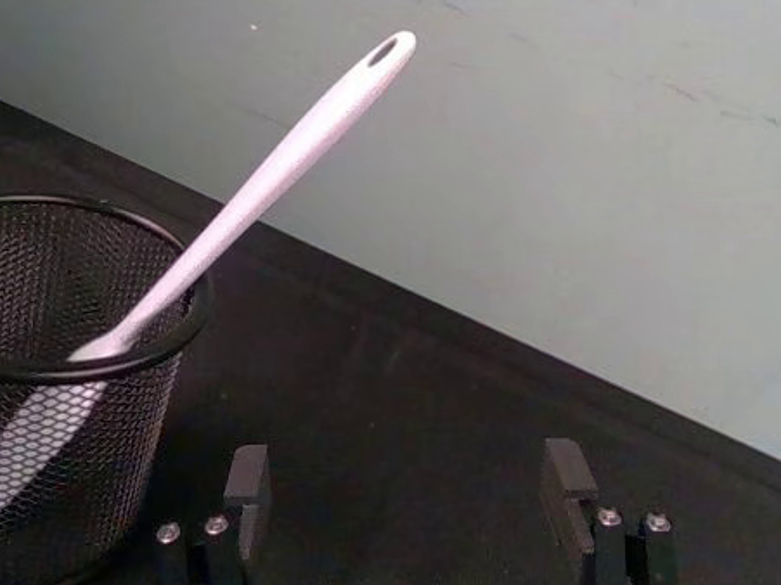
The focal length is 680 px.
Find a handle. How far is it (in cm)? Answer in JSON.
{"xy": [366, 82], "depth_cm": 19.8}
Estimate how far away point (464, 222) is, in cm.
74.8
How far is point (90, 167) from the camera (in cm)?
44.5
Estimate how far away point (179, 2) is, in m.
0.761
